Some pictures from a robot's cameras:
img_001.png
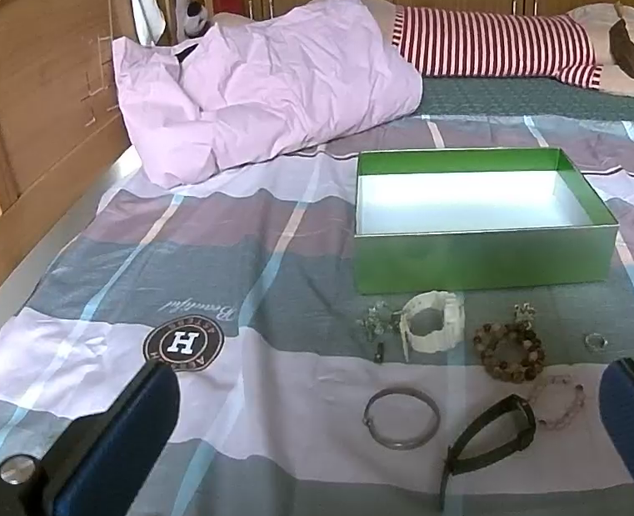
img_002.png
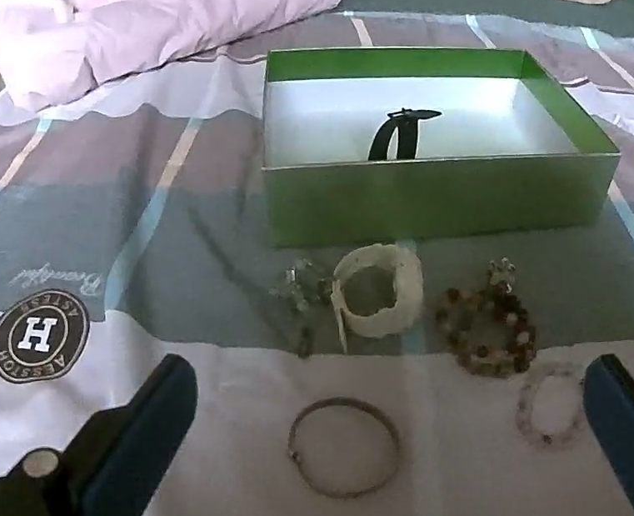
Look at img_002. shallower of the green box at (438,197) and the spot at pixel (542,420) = the spot at pixel (542,420)
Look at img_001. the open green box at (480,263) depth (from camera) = 49 centimeters
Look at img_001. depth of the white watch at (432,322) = 47 centimeters
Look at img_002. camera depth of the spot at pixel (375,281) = 35 centimeters
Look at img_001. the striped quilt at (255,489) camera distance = 34 centimeters
